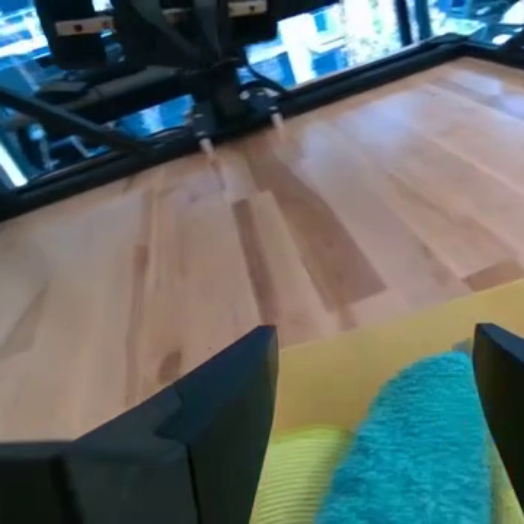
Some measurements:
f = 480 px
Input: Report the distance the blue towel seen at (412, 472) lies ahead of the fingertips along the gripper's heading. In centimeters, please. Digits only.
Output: 3.2
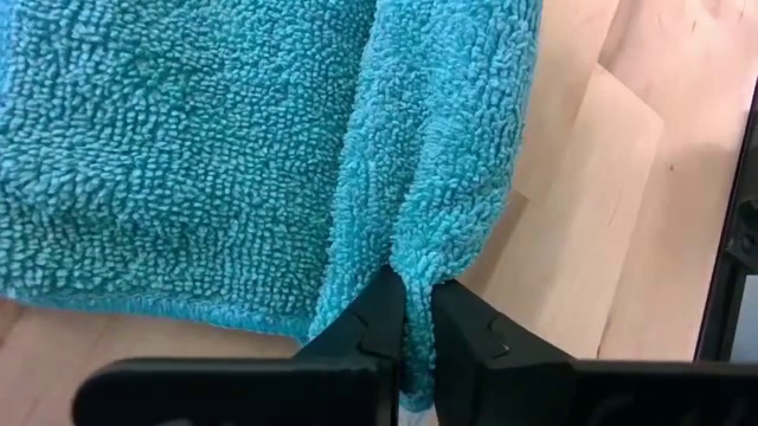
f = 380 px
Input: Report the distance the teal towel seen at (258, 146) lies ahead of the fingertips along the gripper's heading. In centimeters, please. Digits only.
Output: 0.9
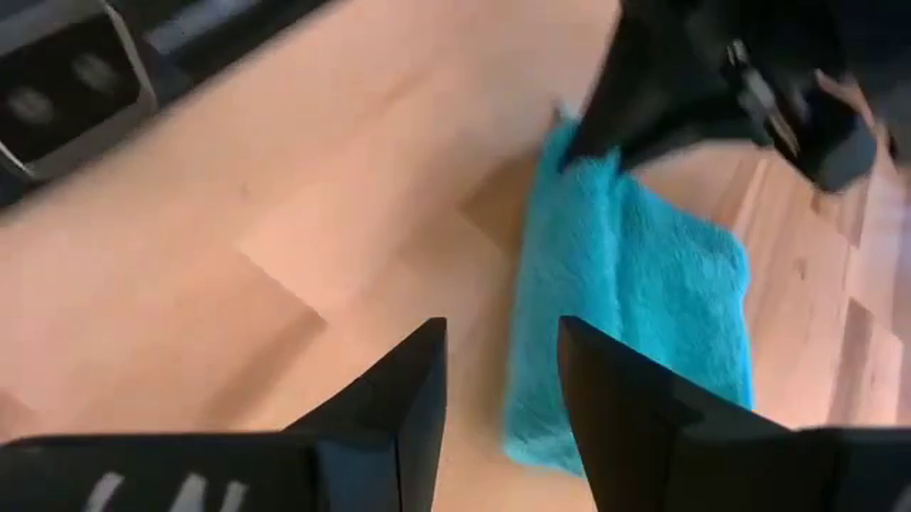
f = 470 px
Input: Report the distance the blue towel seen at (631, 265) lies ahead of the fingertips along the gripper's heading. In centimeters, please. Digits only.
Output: 10.4
